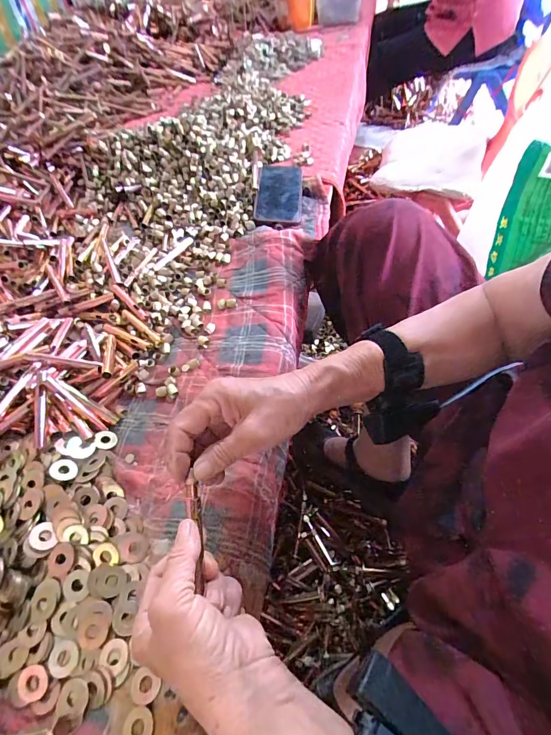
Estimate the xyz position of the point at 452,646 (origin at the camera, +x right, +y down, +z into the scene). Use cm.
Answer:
(14.8, 23.3, 31.0)

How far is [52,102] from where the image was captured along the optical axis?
775mm

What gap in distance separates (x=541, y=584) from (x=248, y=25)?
155.2 centimetres

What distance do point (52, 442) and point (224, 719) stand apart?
12.41 inches

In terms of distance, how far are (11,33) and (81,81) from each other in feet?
1.228

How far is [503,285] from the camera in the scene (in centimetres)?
31.9

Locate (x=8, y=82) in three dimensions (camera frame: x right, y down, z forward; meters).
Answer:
(-0.550, -0.585, 0.787)

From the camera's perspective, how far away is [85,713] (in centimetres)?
28.2

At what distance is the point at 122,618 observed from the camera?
31.2 cm

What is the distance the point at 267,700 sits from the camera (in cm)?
21.1

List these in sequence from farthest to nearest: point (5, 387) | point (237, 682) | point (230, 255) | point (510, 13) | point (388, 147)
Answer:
point (510, 13), point (388, 147), point (230, 255), point (5, 387), point (237, 682)

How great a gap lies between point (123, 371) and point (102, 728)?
0.316m

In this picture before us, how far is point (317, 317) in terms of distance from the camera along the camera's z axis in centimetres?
64.5

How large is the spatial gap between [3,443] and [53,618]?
188 mm

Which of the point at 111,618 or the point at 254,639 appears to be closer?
the point at 254,639

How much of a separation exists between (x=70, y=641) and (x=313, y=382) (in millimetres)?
291

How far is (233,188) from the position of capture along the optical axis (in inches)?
24.53

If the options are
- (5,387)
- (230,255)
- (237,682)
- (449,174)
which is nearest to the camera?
(237,682)

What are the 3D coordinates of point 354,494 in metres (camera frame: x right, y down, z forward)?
(0.144, 0.231, 0.686)

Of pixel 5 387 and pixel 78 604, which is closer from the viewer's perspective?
pixel 78 604

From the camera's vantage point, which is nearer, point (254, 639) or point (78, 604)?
point (254, 639)

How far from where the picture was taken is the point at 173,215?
24.36 inches

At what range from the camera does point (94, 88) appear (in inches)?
34.02
